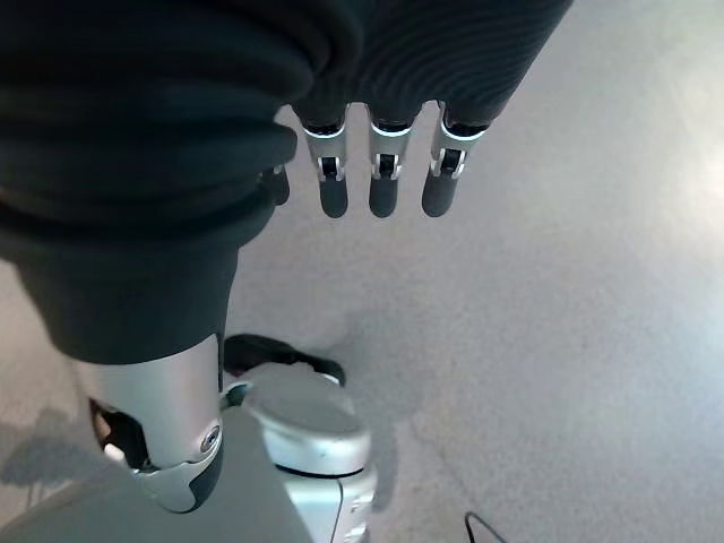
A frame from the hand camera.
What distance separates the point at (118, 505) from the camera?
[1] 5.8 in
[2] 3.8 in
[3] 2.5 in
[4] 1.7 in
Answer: [1]
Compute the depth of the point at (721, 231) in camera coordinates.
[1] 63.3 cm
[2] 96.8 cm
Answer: [1]
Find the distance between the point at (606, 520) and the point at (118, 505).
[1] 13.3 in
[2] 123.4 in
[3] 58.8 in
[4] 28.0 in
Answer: [4]
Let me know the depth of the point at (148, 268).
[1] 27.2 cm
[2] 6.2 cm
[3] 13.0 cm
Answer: [2]
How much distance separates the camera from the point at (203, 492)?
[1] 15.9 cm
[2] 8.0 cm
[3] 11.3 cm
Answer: [3]
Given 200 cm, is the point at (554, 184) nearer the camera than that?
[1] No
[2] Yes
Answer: [2]
